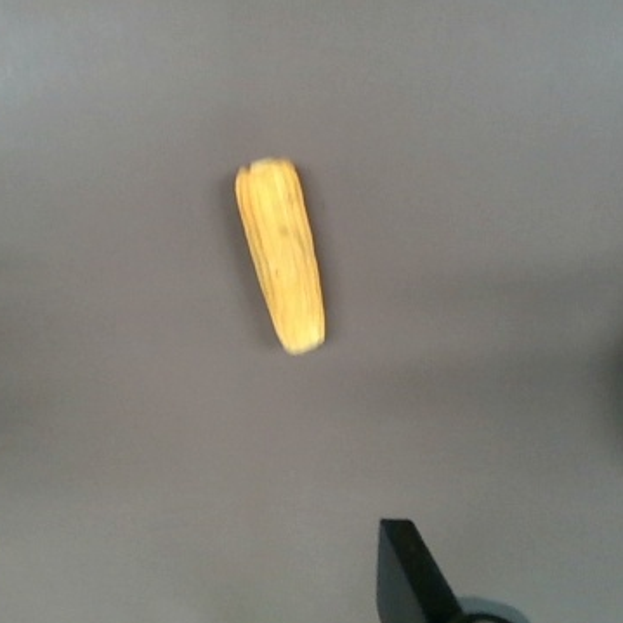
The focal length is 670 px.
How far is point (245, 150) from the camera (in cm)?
55.2
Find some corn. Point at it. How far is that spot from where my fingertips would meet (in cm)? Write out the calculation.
Where the fingertips would meet: at (187, 535), depth ≈ 16.4 cm
Corn: at (268, 184), depth ≈ 51.5 cm
Ahead = object depth - fingertip depth = 51.5 - 16.4 = 35.1 cm
Right of the fingertips ≈ 3.9 cm
Down from the fingertips ≈ -14.1 cm
Straight-line distance = sqrt(ahead^2 + right^2 + down^2) = sqrt(35.1^2 + 3.9^2 + (-14.1)^2) = 38.0 cm
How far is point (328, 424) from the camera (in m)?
0.605
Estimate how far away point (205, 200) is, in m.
0.563
